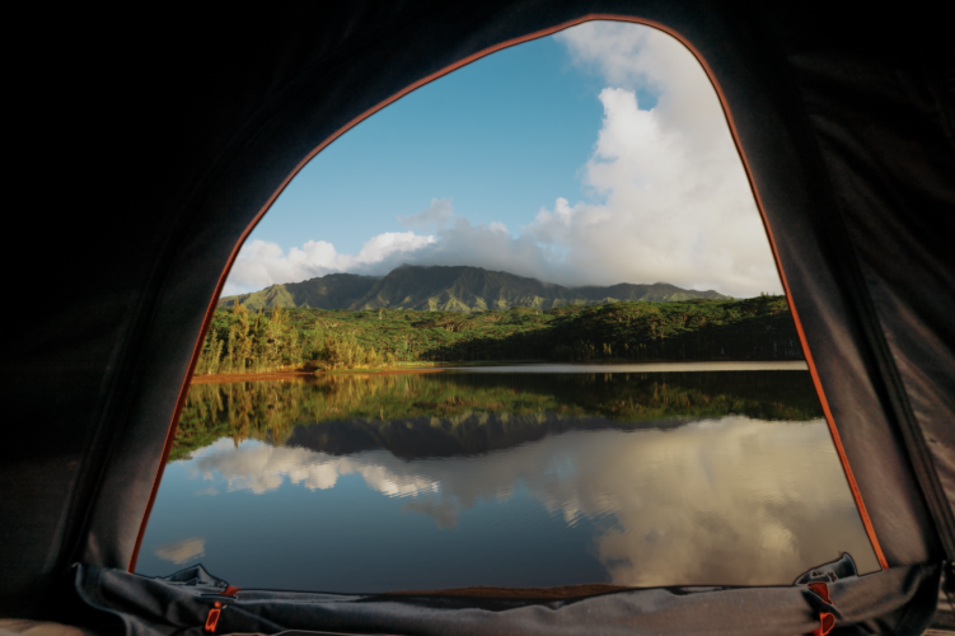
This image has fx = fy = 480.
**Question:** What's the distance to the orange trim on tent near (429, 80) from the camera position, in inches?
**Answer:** 33.7in

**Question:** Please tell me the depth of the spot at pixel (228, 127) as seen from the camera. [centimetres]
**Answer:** 83.4cm

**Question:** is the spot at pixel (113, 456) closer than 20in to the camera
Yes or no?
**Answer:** no

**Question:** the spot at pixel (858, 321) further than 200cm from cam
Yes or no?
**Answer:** no

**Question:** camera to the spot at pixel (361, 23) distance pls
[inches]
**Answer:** 32.5in

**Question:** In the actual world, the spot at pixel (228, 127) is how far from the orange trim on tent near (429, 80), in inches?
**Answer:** 14.1in

